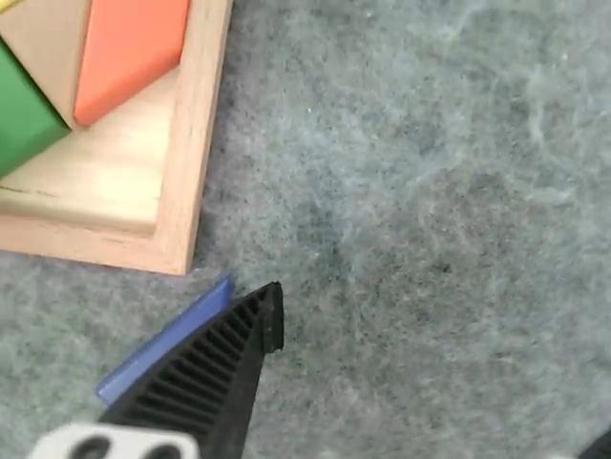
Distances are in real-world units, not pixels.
* **pixel (87,246) to pixel (258,170) straight line:** 5.4 centimetres.
* **pixel (134,69) camera distance:** 12.2 centimetres.
* **est. distance pixel (134,69) to pixel (309,150):** 5.5 centimetres.
* **viewer distance to pixel (87,246):** 12.3 centimetres.
* **depth to pixel (309,150):** 13.6 centimetres.
* **pixel (574,105) depth estimate:** 14.1 centimetres.
* **d(pixel (581,322), pixel (574,105)):** 7.1 centimetres.
